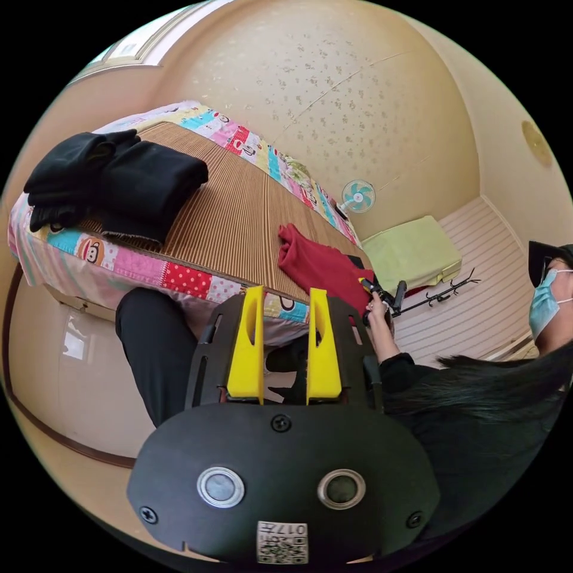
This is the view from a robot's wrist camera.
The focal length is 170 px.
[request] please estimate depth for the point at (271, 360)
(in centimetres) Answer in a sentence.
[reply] The camera is separated from the point at (271, 360) by 90.8 centimetres.
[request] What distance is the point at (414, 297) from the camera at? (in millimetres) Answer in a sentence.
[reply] Looking through the camera, the point at (414, 297) is about 2191 millimetres away.
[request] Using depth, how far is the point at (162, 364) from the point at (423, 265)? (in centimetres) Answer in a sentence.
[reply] As the crow flies, the point at (162, 364) to the point at (423, 265) is 272.6 centimetres.
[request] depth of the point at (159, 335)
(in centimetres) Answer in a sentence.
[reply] Seen from the camera, the point at (159, 335) lies at a depth of 25.1 centimetres.
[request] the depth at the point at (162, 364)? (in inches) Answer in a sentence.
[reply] The point at (162, 364) lies at roughly 8.7 inches from the camera.
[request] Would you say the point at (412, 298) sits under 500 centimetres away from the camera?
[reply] yes
